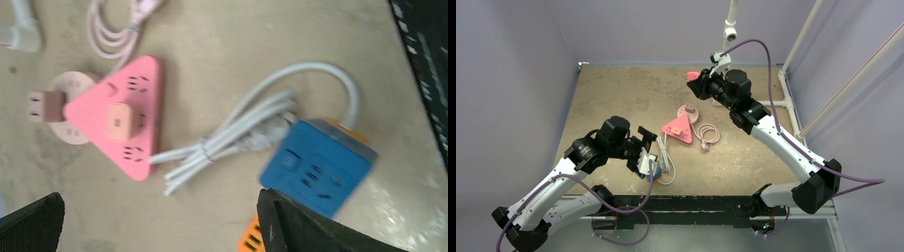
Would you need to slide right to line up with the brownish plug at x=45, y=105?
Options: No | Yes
No
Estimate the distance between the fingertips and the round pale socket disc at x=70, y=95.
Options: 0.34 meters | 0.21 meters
0.34 meters
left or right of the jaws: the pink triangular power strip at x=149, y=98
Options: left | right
left
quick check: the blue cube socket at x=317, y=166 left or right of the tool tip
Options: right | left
right
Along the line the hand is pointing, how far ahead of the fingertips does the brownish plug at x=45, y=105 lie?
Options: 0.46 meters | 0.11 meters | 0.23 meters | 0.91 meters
0.23 meters
